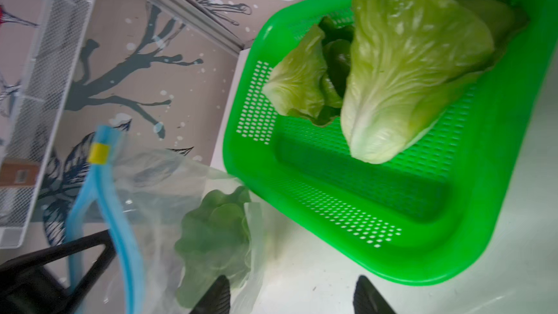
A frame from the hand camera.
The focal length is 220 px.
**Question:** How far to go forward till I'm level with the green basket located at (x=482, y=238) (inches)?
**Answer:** Around 1.8in.

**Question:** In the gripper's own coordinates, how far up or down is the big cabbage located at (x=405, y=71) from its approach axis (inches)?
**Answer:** Up by 2.8in.

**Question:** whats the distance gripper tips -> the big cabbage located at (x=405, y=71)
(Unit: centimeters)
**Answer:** Around 16.7cm.

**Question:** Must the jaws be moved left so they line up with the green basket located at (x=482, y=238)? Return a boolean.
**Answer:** False

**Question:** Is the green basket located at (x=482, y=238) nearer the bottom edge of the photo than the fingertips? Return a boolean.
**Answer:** False.

